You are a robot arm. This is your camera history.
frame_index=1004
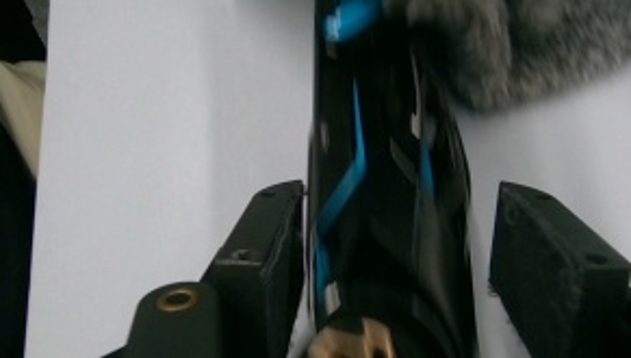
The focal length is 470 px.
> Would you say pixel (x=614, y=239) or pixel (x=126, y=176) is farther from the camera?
pixel (x=126, y=176)
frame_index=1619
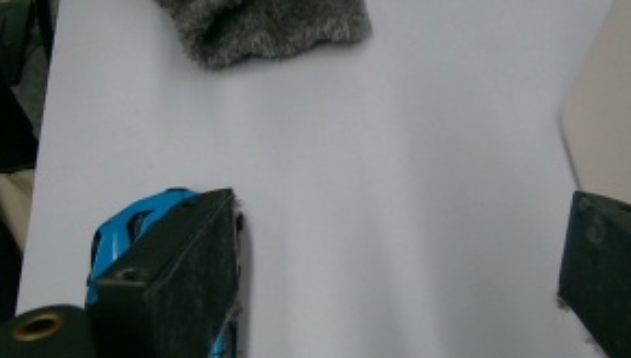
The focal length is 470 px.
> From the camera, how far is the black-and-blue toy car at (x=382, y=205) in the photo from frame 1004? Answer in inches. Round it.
about 4 inches
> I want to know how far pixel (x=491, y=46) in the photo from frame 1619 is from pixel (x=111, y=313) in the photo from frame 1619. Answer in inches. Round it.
about 11 inches
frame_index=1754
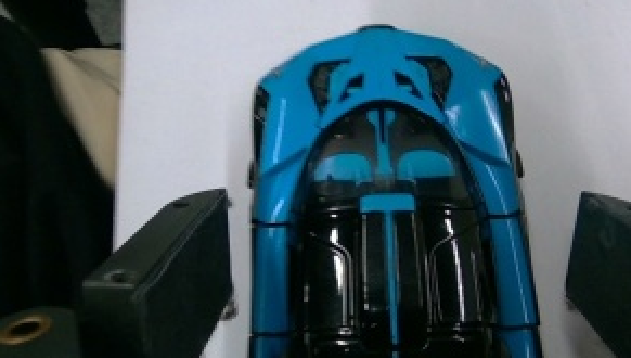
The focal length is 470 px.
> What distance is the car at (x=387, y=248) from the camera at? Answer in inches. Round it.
about 3 inches
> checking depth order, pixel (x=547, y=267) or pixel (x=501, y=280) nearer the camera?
pixel (x=501, y=280)
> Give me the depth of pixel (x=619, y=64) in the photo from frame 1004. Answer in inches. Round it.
about 6 inches
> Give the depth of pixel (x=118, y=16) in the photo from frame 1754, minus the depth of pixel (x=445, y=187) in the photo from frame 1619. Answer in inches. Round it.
33 inches
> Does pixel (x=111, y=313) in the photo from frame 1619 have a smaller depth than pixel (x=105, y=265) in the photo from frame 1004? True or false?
true
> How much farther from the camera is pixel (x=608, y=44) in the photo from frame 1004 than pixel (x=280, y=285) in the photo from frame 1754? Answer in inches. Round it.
2 inches
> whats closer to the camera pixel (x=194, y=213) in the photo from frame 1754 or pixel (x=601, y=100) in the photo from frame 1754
pixel (x=194, y=213) in the photo from frame 1754
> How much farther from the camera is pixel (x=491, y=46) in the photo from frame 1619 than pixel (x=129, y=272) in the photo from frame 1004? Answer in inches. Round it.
6 inches
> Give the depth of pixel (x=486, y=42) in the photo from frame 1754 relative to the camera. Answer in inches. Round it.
about 6 inches
